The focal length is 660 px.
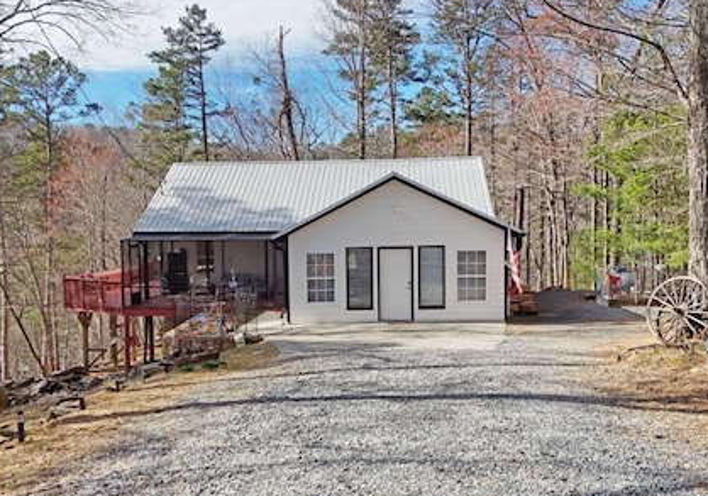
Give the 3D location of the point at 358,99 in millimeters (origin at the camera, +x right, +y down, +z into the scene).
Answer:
(145, -5713, 25753)

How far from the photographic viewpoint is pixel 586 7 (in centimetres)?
1089

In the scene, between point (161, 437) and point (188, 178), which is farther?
point (188, 178)

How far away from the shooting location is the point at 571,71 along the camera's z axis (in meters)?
17.6

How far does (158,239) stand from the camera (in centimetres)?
1548

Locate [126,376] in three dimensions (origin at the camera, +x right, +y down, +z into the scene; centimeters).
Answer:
(-364, 206, 1039)

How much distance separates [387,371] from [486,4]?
1643 centimetres

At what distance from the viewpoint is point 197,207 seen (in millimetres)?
16622

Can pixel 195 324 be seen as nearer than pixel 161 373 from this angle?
No

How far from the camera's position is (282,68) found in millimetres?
26093

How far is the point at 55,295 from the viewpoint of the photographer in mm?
21805

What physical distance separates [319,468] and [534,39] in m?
15.4

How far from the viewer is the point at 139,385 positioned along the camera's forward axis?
9.34 metres

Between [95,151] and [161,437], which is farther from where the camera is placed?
[95,151]

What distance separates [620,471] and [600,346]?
6074 millimetres

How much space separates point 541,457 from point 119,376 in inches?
330

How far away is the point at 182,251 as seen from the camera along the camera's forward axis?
16.8 meters

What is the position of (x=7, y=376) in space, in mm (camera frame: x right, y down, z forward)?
(-9894, 3680, 18474)

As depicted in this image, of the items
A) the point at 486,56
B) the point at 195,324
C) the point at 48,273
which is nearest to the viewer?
the point at 195,324

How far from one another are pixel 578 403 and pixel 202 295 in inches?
416

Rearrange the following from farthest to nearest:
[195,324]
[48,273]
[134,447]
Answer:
[48,273]
[195,324]
[134,447]

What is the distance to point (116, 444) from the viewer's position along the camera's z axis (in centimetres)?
644

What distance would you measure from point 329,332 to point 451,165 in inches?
273
